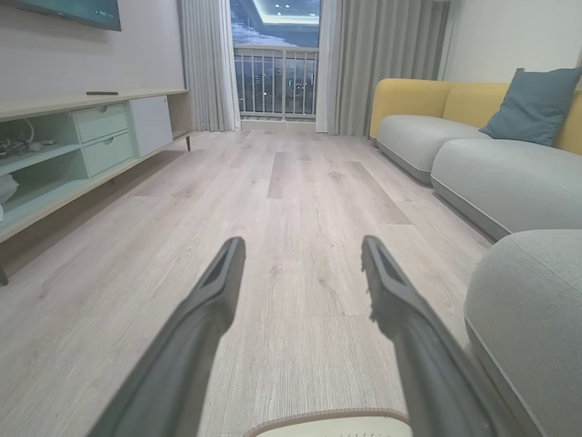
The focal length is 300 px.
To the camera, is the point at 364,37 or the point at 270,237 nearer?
the point at 270,237

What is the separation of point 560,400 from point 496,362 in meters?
0.15

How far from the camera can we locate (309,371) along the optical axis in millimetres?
691

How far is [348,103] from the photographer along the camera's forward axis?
3.52m

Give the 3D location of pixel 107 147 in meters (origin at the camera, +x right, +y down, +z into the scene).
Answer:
(-0.850, -0.329, 1.409)

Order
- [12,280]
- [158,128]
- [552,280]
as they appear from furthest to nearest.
[158,128]
[12,280]
[552,280]

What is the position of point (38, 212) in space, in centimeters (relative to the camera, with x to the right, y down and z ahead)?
(-85.0, -2.2, 102.9)

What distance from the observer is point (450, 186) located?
1.53 m

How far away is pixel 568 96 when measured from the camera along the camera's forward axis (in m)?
1.37

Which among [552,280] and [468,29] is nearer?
[552,280]

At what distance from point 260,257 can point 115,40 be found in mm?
1946

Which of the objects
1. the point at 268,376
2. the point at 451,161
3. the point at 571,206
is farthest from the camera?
the point at 451,161

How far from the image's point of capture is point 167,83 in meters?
2.88

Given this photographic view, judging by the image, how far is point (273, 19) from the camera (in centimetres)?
338.3

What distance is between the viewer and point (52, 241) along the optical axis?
1201mm

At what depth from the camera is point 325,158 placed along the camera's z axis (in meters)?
2.51

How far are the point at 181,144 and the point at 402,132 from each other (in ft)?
6.54

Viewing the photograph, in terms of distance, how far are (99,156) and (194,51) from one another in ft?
8.04

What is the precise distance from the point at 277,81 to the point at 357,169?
2047mm

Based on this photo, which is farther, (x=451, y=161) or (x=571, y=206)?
(x=451, y=161)

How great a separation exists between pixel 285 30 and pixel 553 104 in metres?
2.98

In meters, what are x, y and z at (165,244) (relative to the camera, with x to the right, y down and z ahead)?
(-0.488, 0.102, 1.194)

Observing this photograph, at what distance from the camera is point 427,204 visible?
1.62 metres
